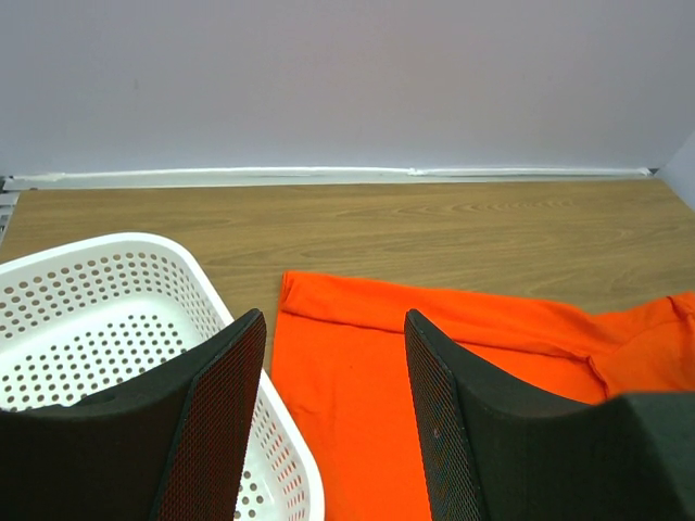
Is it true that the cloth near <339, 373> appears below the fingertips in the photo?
Yes.
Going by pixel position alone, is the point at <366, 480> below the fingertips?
Yes.
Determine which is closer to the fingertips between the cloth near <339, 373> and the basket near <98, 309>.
My pick is the cloth.
